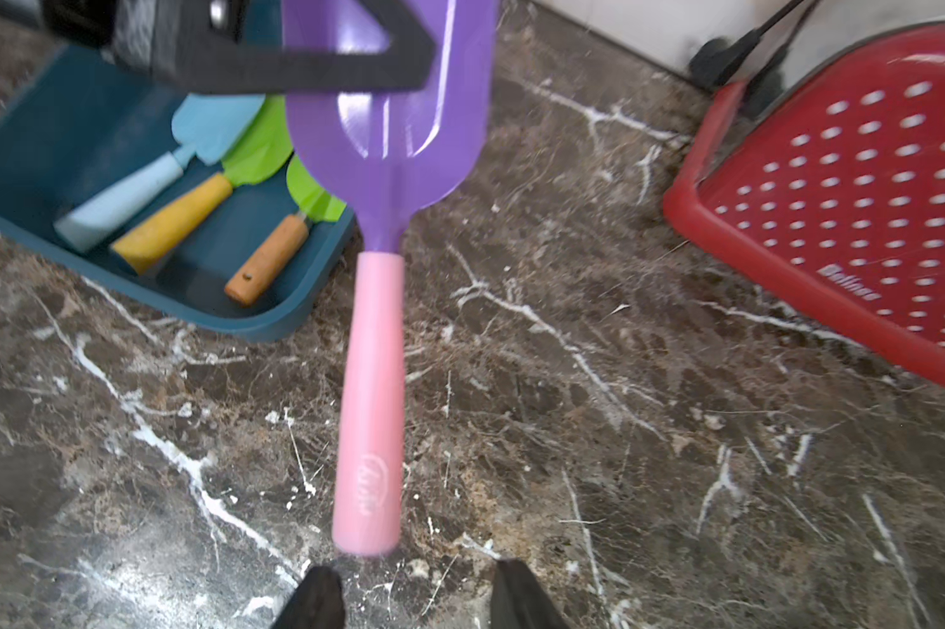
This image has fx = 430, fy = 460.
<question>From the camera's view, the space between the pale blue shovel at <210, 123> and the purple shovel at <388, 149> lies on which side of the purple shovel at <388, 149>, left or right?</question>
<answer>left</answer>
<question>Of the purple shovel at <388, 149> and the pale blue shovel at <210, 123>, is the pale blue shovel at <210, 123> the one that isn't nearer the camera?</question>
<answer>yes</answer>
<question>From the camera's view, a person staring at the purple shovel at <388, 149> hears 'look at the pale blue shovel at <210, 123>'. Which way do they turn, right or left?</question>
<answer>left</answer>
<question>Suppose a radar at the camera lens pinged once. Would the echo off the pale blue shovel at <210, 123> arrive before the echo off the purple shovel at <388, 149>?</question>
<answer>no</answer>
